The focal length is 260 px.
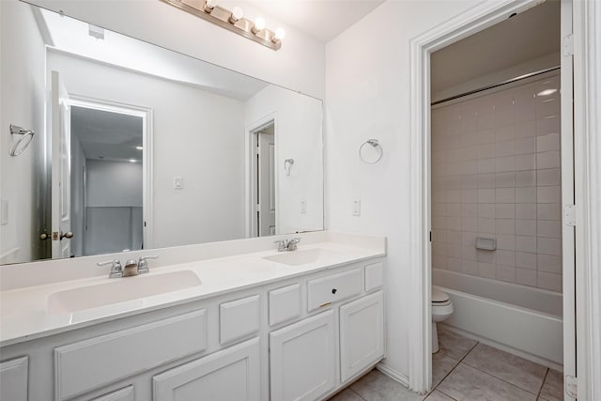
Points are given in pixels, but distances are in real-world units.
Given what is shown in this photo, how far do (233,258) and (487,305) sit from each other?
80.7 inches

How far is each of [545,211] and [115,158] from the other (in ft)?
10.4

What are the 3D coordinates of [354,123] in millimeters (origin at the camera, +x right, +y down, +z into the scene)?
(403, -575, 1909)

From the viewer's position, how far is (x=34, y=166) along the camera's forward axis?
111 cm

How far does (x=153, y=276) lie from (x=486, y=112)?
3096mm

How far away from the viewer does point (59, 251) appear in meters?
1.15

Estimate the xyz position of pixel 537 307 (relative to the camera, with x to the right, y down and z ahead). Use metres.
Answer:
(2.02, 0.91, 2.18)

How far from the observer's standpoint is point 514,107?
2.33 meters

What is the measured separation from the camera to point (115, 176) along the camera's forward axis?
1.32 meters

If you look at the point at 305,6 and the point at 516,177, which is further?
the point at 516,177

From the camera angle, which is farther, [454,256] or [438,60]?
[454,256]

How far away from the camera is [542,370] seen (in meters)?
1.71

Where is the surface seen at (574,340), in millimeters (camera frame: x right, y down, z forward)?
(1181, 604, 1103)

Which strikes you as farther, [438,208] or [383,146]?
[438,208]

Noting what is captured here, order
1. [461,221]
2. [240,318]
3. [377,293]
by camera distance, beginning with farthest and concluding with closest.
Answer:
[461,221]
[377,293]
[240,318]

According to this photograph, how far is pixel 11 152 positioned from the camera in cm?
102

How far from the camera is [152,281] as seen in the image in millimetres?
1218

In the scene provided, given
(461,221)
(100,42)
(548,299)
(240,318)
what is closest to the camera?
(240,318)

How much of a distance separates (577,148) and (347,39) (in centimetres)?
156

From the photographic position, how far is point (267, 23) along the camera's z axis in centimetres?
180

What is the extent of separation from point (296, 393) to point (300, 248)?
0.87 metres

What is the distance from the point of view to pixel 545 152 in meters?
2.16

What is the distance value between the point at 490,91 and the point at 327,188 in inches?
74.5
